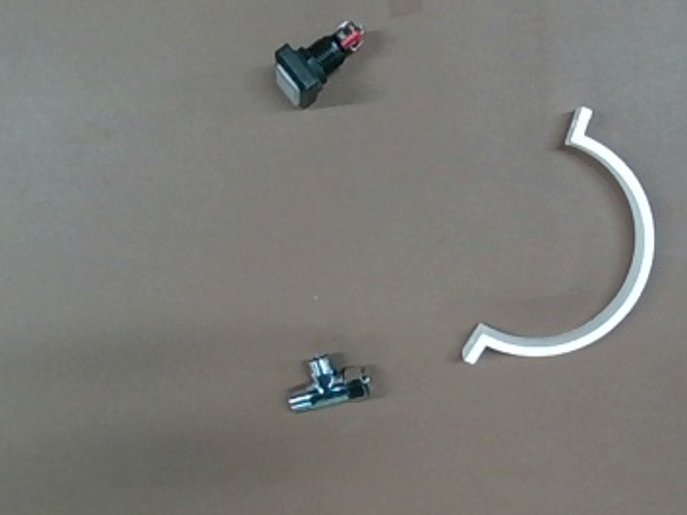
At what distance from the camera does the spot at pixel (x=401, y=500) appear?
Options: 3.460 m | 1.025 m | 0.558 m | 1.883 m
0.558 m
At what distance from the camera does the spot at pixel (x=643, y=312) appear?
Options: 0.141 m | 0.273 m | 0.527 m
0.527 m
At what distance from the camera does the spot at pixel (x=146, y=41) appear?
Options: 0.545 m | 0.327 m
0.545 m
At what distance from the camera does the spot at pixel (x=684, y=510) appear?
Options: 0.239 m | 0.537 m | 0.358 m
0.537 m
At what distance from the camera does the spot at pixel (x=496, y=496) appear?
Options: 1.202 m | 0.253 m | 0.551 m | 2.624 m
0.551 m
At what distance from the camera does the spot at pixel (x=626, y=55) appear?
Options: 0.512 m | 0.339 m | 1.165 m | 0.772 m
0.512 m
